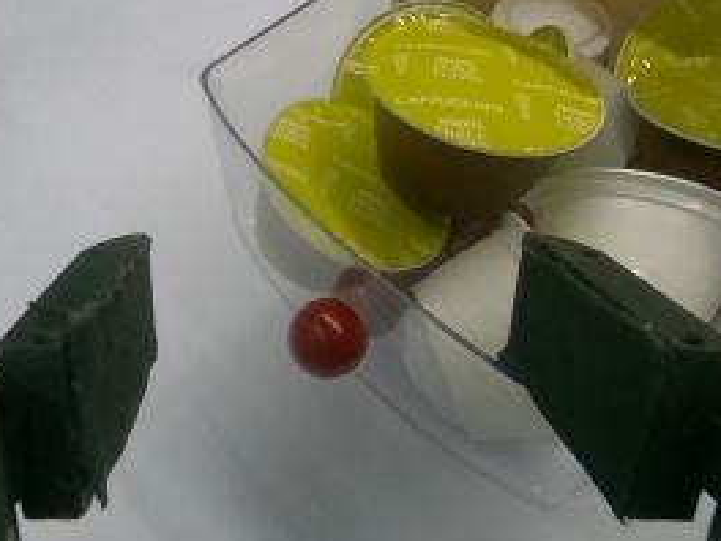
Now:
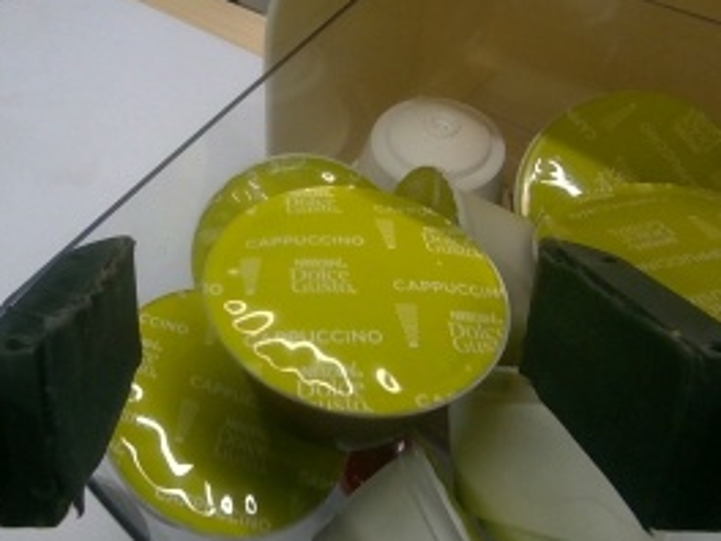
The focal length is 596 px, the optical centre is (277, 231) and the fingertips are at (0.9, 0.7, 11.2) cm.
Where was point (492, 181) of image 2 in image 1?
[598, 55]
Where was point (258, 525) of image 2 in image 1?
[376, 262]
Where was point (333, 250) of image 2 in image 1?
[466, 56]
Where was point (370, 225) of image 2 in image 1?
[496, 46]
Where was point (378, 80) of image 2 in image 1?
out of view
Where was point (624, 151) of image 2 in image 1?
out of view
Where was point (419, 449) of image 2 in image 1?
[511, 220]
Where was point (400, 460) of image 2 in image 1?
[493, 233]
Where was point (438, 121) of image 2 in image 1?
[555, 1]
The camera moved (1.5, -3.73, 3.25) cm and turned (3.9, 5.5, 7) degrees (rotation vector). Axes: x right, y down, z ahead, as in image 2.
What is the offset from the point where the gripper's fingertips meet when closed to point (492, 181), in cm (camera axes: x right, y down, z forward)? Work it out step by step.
In image 1: (598, 55)
Lens distortion: small
With the camera's turn undone = (598, 55) rotated by (-3.9, -5.5, -7) degrees = (503, 73)
Disparity in y = 73 - 181 = -108 px
Pixels from centre = 73 - 231 = -158 px
Depth = (focal length * move down - pixels from centre * move ahead) / disparity = (596 * (-3.73) - (-158) * 3.25) / (-108) = (-2223.08 - (-513.5)) / (-108) = -1709.58 / (-108) = 15.8 cm
Right of the camera = (x - centre x) * depth / focal length = (492 - 277) * 15.8 / 596 = 5.7 cm
Down from the camera = (y - centre y) * depth / focal length = (181 - 231) * 15.8 / 596 = -1.3 cm
From the fingertips = (right, down, depth) - fingertips = (5.7, -1.3, 15.8) - (0.9, 0.7, 11.2) = (4.8, -2.0, 4.6) cm
Between the fingers? no
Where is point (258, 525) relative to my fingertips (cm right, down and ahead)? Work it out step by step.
In image 1: (376, 262)
Lens distortion: small
With the camera's turn undone = (376, 262) rotated by (-3.9, -5.5, -7) degrees = (324, 293)
Disparity in y = 293 - 525 = -232 px
Pixels from centre = 293 - 231 = 62 px
Depth = (focal length * move down - pixels from centre * move ahead) / disparity = (596 * (-3.73) - 62 * 3.25) / (-232) = (-2223.08 - 201.5) / (-232) = -2424.58 / (-232) = 10.5 cm
Right of the camera = (x - centre x) * depth / focal length = (258 - 277) * 10.5 / 596 = -0.3 cm
Down from the camera = (y - centre y) * depth / focal length = (525 - 231) * 10.5 / 596 = 5.2 cm
From the fingertips = (right, down, depth) - fingertips = (-0.3, 5.2, 10.5) - (0.9, 0.7, 11.2) = (-1.2, 4.5, -0.7) cm
Between the fingers? no
